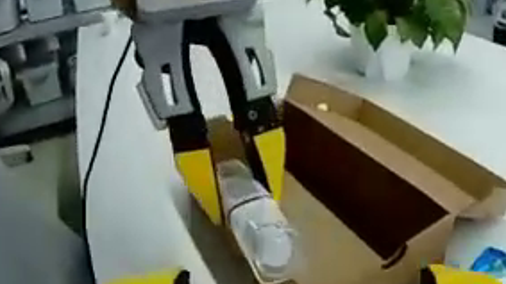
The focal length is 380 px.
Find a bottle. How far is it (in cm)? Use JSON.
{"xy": [263, 234], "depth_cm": 16.8}
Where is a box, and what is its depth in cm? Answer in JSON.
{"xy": [376, 193], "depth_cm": 38.8}
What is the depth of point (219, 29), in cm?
23.4
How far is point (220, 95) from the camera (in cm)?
75.0
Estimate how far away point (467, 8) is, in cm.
81.6
